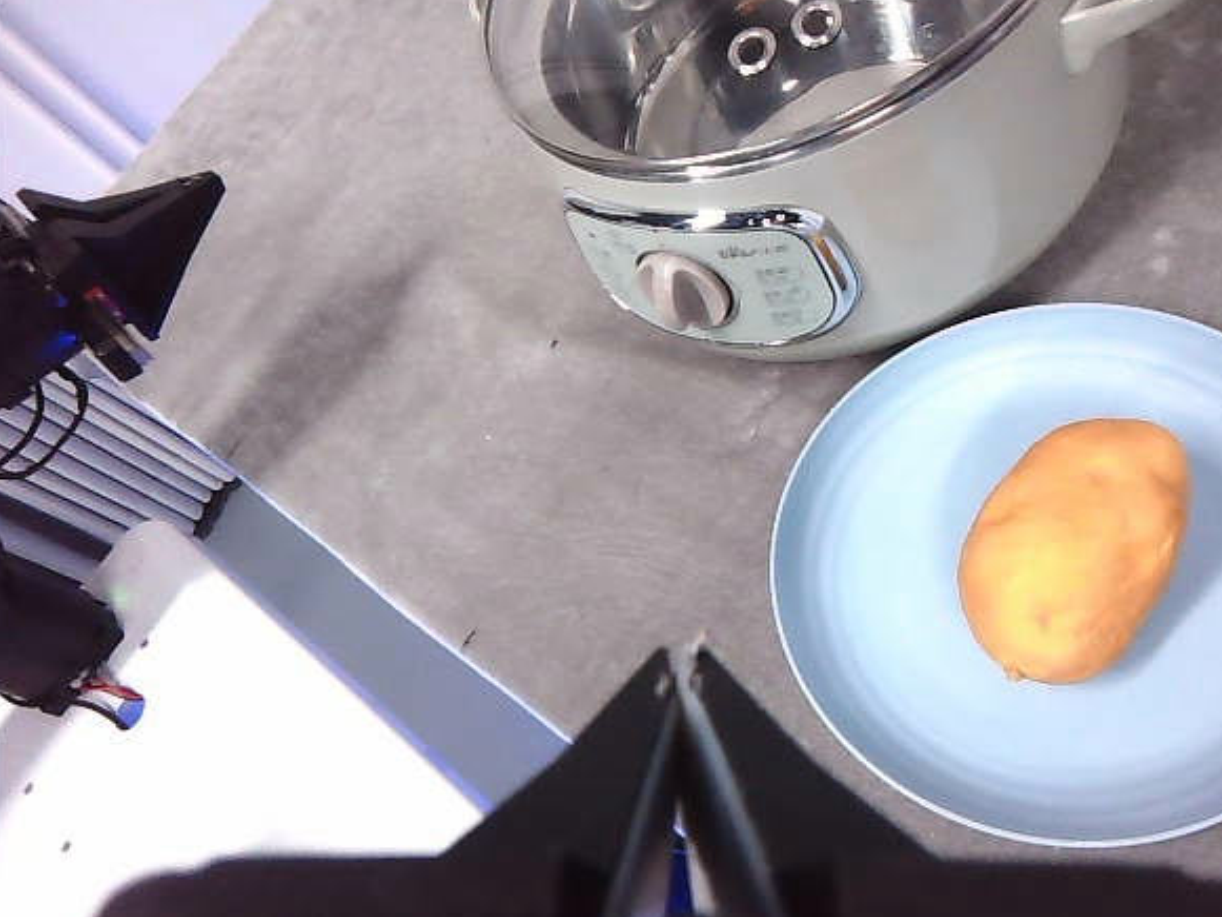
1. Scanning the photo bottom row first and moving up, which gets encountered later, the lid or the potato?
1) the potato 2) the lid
2)
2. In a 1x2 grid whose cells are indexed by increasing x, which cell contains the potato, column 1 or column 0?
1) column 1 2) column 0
1)
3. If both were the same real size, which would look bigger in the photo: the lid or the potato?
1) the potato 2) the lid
1)
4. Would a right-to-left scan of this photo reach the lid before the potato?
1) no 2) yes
1)
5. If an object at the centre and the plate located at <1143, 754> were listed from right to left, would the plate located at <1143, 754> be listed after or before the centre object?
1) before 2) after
1)
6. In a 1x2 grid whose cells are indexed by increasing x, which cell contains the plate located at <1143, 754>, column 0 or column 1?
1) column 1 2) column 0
1)
